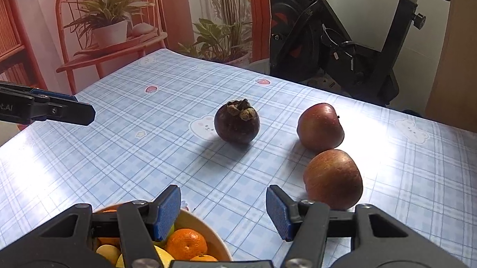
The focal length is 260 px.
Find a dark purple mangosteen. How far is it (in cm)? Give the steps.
Position in the image: (236, 121)
Opposite edges: (222, 105), (251, 140)
Span in the image = √((251 - 222)² + (140 - 105)²) = 45 px
Real span ≈ 6.0 cm
Distance = focal length · real span / span in the image = 260 · 6.0 / 45 = 34.7 cm
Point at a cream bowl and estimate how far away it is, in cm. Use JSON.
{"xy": [212, 236], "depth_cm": 22.2}
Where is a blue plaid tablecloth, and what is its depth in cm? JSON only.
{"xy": [139, 147], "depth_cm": 37.8}
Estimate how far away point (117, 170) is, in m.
0.34
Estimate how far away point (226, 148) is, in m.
0.36
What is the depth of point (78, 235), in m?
0.07
